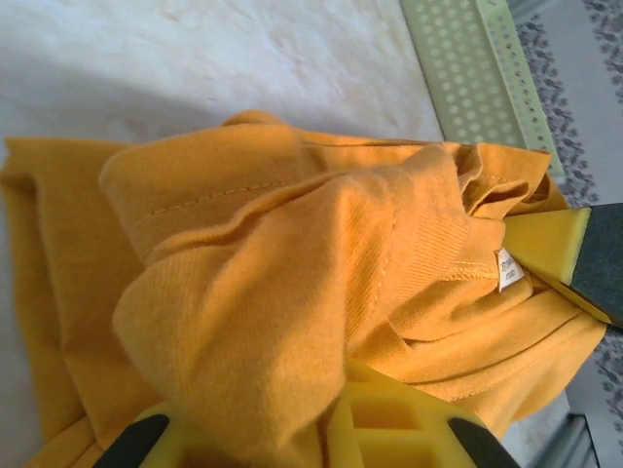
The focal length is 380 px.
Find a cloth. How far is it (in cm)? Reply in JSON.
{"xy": [247, 253], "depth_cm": 6.9}
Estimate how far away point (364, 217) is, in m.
0.078
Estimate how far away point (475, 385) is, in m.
0.133
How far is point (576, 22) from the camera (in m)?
0.662
